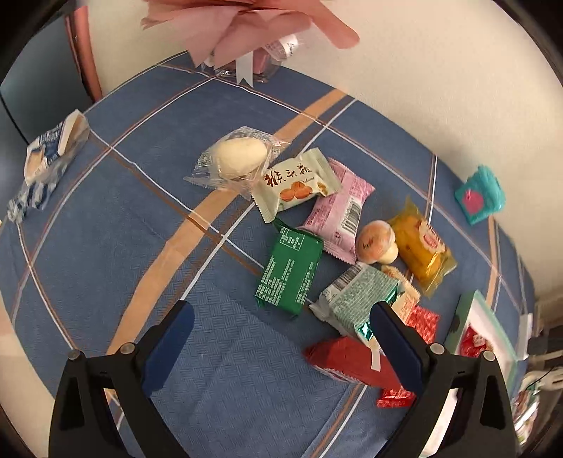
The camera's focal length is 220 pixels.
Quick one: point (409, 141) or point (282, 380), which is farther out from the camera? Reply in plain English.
It would be point (409, 141).
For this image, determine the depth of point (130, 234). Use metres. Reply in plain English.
That's 0.188 m.
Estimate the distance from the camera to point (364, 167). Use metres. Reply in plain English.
Somewhere near 0.270 m.
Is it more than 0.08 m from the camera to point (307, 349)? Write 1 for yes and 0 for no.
1
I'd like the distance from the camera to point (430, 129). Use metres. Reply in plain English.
Somewhere near 0.306 m.
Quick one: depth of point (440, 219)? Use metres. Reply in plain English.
Point (440, 219) sits about 0.266 m away.
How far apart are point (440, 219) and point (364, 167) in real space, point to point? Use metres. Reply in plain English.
Around 0.148 m, point to point.
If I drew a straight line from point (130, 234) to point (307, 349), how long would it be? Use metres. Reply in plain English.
That's roughly 0.212 m.
